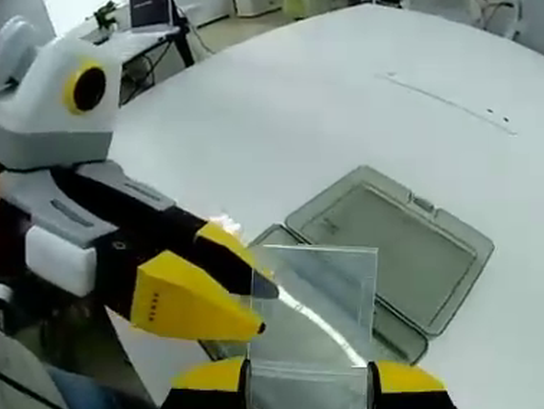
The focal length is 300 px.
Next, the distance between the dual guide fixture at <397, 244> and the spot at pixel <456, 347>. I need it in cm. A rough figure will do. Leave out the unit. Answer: 11
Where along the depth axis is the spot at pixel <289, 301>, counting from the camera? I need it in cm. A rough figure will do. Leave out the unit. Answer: 13
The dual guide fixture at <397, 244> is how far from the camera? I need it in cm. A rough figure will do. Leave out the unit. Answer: 27
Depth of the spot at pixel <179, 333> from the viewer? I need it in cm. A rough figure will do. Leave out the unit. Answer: 10
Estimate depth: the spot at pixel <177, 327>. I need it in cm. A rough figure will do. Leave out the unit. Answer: 10
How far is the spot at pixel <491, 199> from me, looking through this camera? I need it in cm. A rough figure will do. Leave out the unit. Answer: 29
